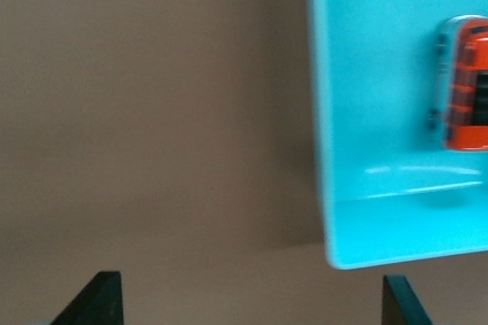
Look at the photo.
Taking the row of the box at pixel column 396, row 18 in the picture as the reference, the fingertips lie below it.
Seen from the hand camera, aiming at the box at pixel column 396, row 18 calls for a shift up.
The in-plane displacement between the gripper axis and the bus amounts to 18 centimeters right and 7 centimeters up.
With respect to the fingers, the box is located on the right.
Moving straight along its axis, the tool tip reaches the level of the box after 27 centimeters.
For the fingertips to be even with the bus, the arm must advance 22 centimeters.
